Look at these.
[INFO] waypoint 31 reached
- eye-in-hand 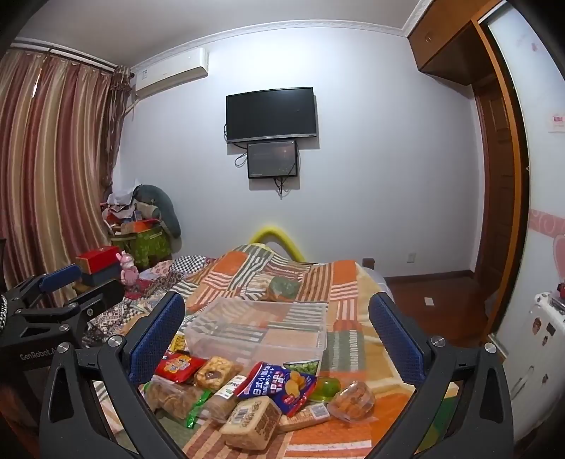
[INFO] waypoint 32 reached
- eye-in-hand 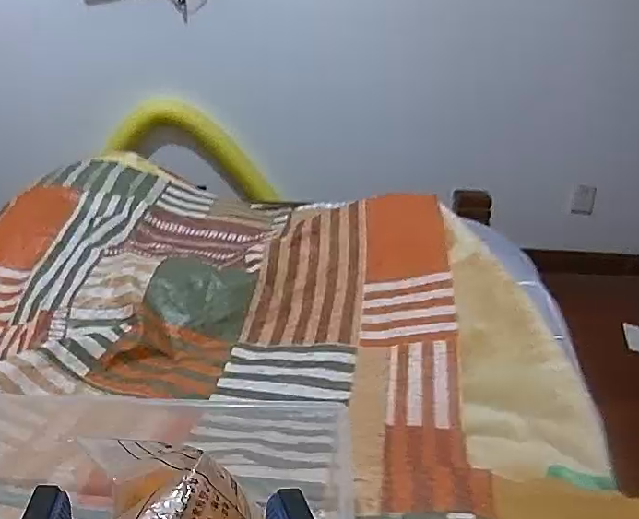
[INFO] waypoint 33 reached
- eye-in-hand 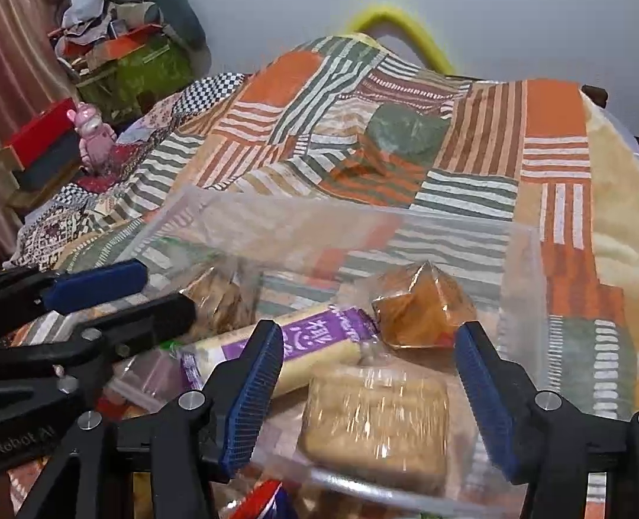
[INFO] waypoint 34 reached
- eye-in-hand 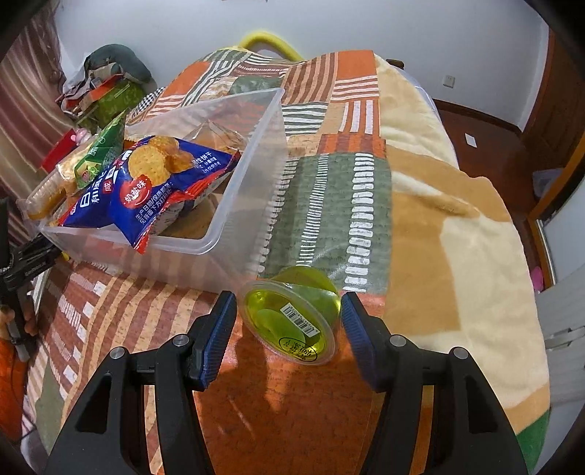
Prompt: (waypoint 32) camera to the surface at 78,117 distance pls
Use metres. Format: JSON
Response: {"answer_m": 1.5}

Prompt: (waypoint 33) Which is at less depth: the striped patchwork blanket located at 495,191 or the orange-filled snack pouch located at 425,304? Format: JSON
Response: {"answer": "orange-filled snack pouch"}

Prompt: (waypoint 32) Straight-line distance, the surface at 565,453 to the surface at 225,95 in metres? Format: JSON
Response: {"answer_m": 1.3}

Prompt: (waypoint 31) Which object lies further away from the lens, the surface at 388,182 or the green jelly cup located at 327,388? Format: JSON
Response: {"answer": "surface at 388,182"}

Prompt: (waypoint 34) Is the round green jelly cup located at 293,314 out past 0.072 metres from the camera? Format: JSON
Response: {"answer": true}

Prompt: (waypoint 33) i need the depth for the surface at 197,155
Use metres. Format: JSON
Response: {"answer_m": 0.6}

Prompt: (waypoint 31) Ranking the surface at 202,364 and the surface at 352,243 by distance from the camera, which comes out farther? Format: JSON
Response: {"answer": "surface at 352,243"}

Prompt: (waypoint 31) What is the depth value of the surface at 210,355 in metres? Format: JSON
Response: {"answer_m": 0.4}

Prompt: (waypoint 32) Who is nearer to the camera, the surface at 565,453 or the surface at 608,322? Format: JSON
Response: {"answer": "surface at 565,453"}

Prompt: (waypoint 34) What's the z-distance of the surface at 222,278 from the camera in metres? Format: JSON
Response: {"answer_m": 0.1}

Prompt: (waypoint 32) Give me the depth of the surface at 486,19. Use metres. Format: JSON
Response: {"answer_m": 1.5}

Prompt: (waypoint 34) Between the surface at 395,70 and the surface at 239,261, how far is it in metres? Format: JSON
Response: {"answer_m": 0.5}

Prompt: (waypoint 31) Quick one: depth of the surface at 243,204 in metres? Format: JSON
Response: {"answer_m": 1.8}

